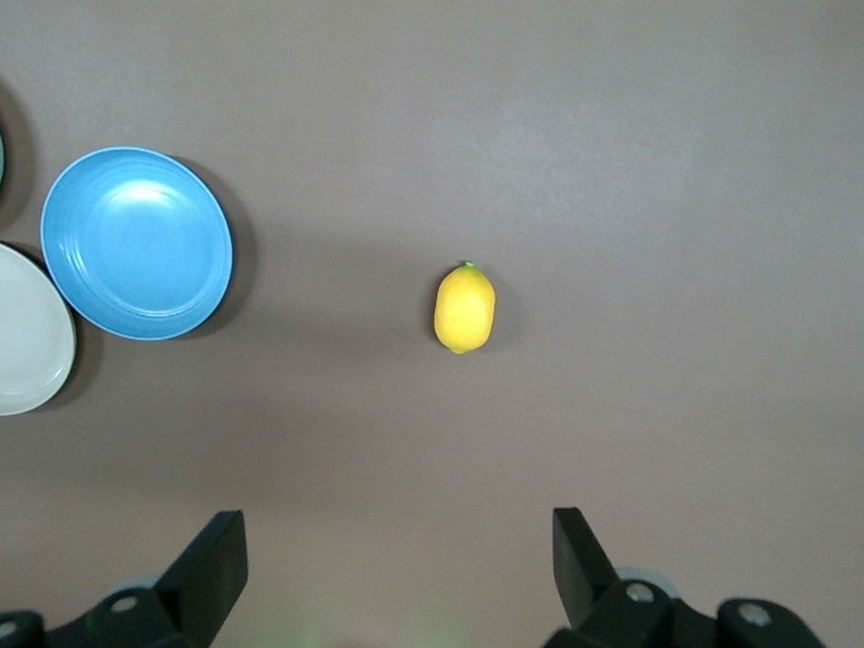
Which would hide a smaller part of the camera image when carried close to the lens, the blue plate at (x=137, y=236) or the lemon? The lemon.
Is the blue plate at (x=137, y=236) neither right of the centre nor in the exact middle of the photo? Yes.
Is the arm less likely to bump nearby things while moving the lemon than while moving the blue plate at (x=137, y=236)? Yes.
